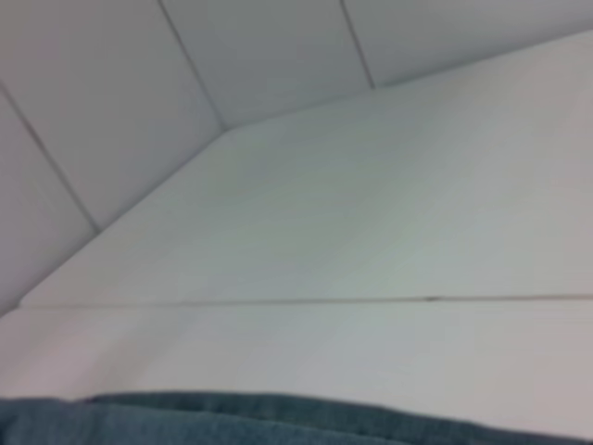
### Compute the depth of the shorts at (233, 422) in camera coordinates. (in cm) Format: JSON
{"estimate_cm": 40.2}

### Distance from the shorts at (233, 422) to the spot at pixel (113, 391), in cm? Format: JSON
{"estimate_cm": 18.6}

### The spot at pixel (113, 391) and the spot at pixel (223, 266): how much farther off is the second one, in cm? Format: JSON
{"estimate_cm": 14.1}

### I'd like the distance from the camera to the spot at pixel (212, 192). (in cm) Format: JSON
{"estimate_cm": 96.2}

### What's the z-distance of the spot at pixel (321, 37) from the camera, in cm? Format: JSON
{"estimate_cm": 102.7}

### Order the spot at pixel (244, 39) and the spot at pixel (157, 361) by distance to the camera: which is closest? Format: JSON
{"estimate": "spot at pixel (157, 361)"}

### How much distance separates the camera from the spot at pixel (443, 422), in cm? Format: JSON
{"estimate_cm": 33.0}

